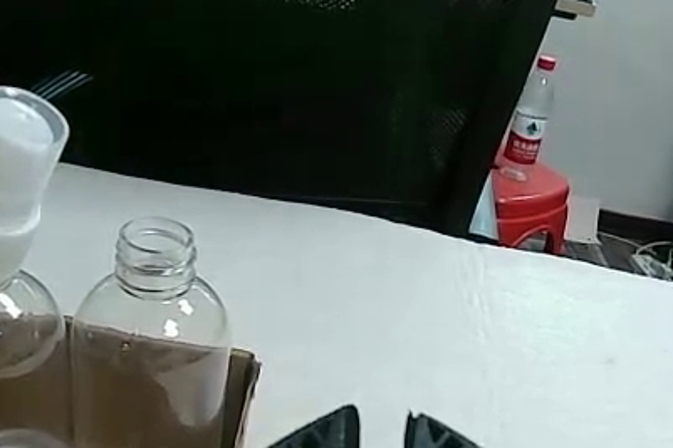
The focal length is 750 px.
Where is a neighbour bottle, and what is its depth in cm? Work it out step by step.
Pixel: (156, 356)
Edge pixels: (72, 377), (228, 373)
Span in pixels = √((228 − 72)² + (377 − 373)²) = 156 px
Physical span ≈ 4.4 cm
Depth = focal length × physical span / span in pixels = 750 × 4.4 / 156 = 21.2 cm
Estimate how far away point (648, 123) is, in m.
2.228
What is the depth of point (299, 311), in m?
0.381
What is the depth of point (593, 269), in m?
0.486
